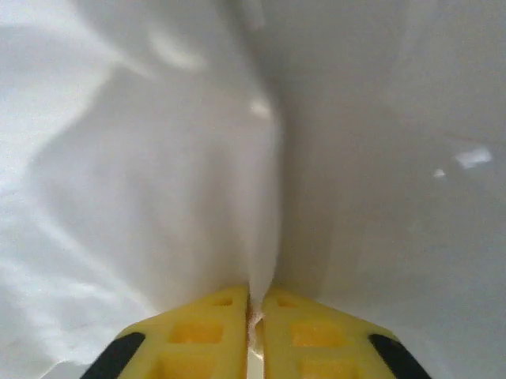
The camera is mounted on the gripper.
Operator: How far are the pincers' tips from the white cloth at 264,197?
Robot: The separation between the fingertips and the white cloth at 264,197 measures 35 mm.
